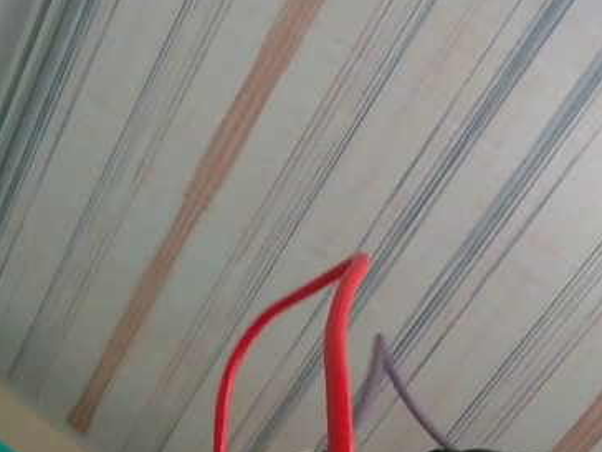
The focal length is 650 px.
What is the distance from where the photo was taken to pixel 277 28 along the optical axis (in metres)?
0.727

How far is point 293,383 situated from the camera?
0.789 metres

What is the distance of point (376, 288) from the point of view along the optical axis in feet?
2.432

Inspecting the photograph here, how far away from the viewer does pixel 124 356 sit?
853 millimetres

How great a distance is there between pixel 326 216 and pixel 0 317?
49.0 centimetres

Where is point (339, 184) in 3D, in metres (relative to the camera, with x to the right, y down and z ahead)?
(0.044, -0.045, 0.734)

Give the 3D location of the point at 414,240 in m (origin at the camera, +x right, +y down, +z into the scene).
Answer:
(0.127, 0.017, 0.720)

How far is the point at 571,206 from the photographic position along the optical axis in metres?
0.667

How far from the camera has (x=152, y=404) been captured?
0.852 meters

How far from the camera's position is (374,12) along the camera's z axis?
2.281 feet

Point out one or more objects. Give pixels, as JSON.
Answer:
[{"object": "red cable", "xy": [339, 388]}]

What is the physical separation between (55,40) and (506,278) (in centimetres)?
59.9

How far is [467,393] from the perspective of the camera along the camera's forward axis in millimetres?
729

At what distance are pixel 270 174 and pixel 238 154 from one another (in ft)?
0.144

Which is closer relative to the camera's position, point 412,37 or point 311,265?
point 412,37

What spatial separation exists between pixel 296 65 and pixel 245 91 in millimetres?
67

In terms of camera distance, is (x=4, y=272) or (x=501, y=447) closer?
(x=501, y=447)
